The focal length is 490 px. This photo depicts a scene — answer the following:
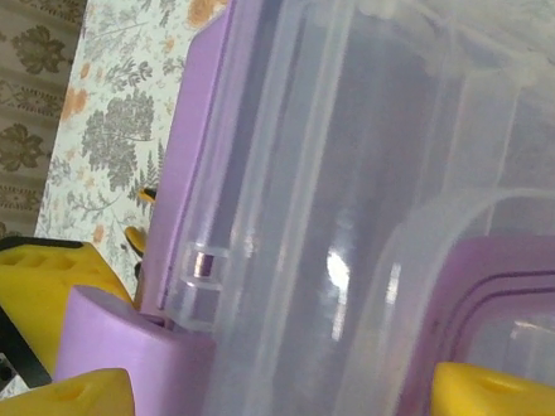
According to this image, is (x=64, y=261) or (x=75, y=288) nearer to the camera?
(x=75, y=288)

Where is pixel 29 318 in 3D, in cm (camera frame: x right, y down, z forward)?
(-9.5, 4.2, 18.8)

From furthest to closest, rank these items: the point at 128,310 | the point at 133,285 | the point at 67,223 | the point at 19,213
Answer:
the point at 19,213
the point at 67,223
the point at 133,285
the point at 128,310

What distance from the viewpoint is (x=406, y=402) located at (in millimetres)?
100

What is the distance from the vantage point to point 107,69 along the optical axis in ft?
1.822

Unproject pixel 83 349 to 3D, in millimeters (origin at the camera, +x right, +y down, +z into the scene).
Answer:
(-55, 40, 140)

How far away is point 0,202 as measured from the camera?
68.9 centimetres

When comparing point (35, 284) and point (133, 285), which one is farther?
point (133, 285)

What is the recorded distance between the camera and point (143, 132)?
47.8cm

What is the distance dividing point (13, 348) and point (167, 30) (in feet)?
1.179

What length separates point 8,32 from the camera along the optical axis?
660 millimetres

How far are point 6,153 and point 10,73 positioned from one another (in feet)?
0.360

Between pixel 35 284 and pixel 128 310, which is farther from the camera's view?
pixel 35 284

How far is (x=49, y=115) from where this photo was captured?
0.715 meters

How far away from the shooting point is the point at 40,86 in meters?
0.701

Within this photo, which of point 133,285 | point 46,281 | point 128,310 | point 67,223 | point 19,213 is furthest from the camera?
point 19,213

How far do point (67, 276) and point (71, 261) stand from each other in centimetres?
1.0

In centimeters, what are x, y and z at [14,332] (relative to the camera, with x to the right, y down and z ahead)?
(-10.4, 4.9, 19.3)

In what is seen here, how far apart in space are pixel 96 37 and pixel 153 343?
22.24 inches

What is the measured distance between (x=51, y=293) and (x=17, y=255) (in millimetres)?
26

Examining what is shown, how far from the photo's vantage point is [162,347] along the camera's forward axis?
0.383 ft

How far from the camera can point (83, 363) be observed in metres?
0.139
